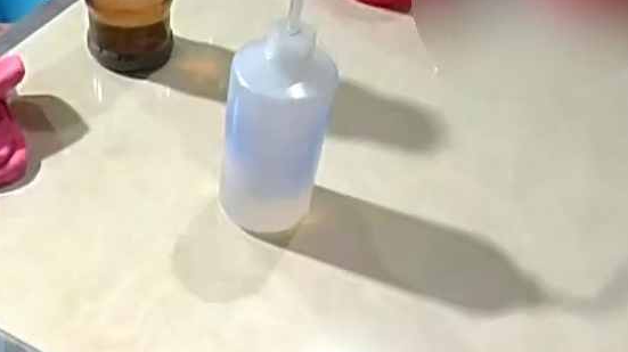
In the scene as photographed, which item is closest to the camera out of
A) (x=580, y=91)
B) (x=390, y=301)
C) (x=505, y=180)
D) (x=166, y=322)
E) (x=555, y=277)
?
(x=166, y=322)

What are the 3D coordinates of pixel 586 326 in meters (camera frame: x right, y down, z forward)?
(0.194, 0.108, 0.509)

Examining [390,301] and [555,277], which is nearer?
[390,301]

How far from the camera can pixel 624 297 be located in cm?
54.3

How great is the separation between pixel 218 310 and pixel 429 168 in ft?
0.79

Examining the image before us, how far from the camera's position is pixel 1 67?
535mm

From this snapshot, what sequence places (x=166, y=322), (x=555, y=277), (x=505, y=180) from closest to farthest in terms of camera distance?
(x=166, y=322)
(x=555, y=277)
(x=505, y=180)

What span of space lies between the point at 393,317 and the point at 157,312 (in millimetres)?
163

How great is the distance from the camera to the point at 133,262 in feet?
1.57

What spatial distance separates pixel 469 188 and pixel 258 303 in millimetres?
236

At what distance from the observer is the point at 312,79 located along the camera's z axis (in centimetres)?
44.0

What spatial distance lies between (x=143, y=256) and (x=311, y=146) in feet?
0.47

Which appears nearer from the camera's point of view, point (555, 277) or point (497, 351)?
point (497, 351)

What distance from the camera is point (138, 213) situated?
1.658 feet

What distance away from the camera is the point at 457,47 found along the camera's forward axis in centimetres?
71.1

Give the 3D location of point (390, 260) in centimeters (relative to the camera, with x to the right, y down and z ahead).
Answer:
(5.7, 6.3, 52.0)

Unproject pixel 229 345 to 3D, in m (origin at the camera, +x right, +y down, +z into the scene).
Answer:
(-0.055, 0.111, 0.445)

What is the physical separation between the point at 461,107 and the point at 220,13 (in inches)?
10.30

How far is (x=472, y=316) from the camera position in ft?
1.63

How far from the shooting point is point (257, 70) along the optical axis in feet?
1.41

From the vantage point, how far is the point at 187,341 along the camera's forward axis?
44.2cm

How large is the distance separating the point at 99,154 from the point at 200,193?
8.9 centimetres

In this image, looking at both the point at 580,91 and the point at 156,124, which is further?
the point at 580,91
